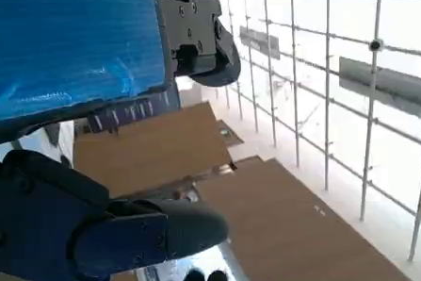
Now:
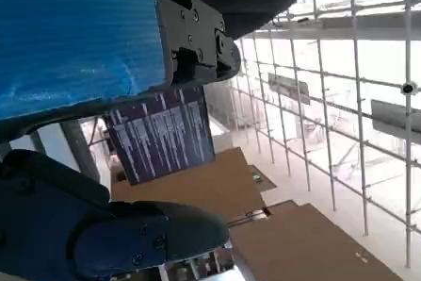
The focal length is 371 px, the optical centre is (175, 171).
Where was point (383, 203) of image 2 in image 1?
[344, 159]
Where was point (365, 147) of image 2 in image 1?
[331, 104]
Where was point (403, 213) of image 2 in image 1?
[361, 169]
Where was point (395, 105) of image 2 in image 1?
[361, 62]
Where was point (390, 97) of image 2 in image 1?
[357, 54]
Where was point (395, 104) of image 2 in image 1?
[361, 61]
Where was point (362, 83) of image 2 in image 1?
[331, 39]
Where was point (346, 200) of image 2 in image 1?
[309, 156]
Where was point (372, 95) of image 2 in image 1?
[341, 52]
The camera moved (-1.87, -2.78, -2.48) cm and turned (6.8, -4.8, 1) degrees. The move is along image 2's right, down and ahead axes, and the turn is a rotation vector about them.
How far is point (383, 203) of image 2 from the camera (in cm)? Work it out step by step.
Match in image 1: (344, 159)
Lens distortion: small
Without the rotation = (344, 159) rotated by (-6.8, 4.8, -1) degrees = (384, 200)
Shift in y = 200 - 203 = -3 px, too small to triangulate
Depth by eye: about 348.9 cm
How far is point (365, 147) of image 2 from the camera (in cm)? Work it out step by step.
Match in image 1: (331, 104)
Lens distortion: small
Without the rotation = (331, 104) rotated by (-6.8, 4.8, -1) degrees = (365, 144)
Shift in y = 144 - 147 = -3 px, too small to triangulate
Depth by eye: about 357.7 cm
